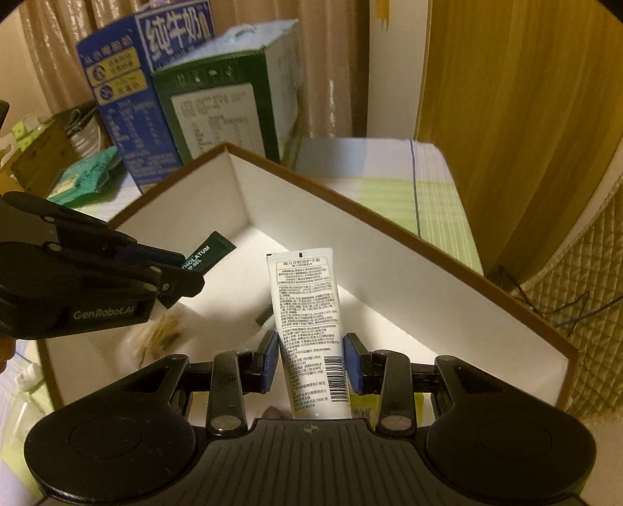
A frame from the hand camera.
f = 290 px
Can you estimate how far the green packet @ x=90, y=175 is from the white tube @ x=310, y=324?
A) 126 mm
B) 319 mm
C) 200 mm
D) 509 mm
D
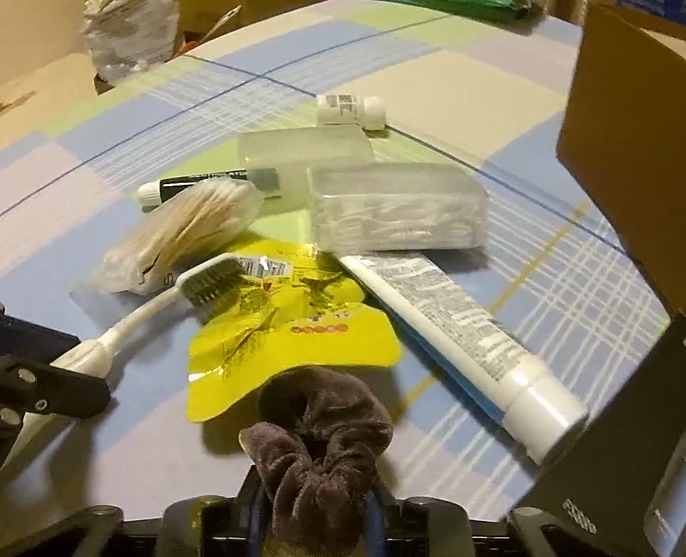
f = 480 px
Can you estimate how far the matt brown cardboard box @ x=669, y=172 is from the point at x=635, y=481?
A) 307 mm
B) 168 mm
B
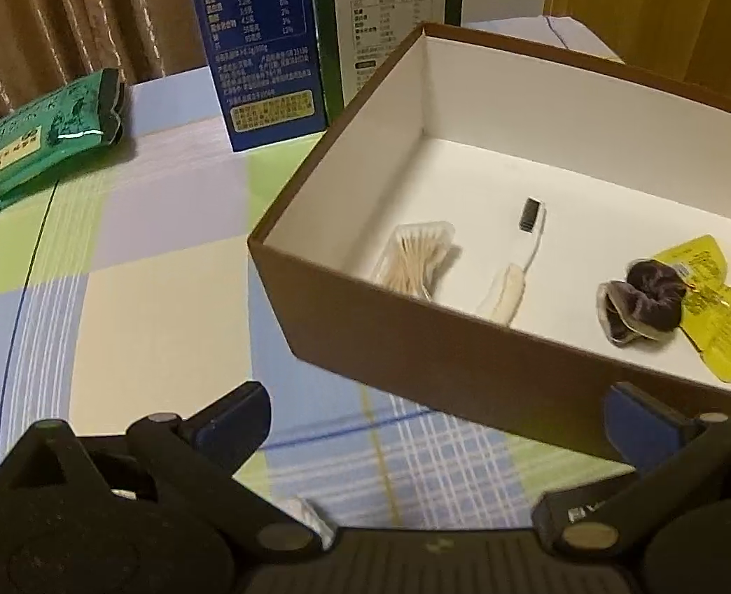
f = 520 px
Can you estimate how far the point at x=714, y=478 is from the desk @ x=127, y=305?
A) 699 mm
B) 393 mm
B
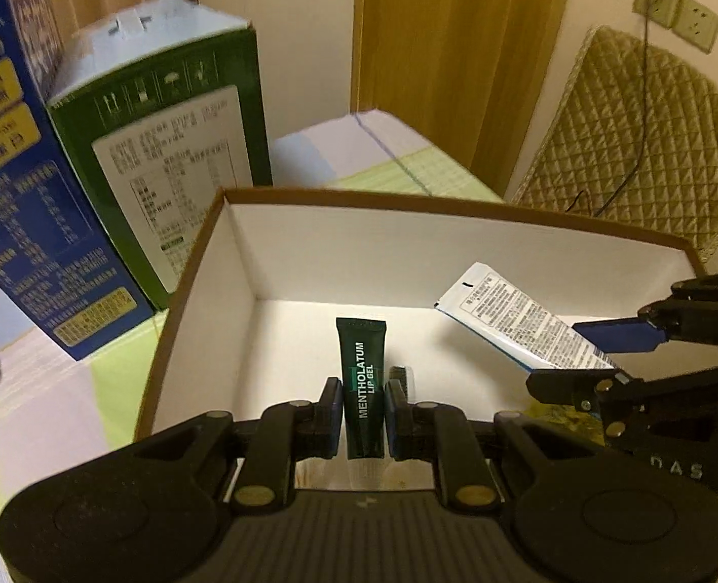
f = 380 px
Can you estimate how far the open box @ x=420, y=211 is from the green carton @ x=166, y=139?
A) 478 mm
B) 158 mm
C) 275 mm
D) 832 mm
B
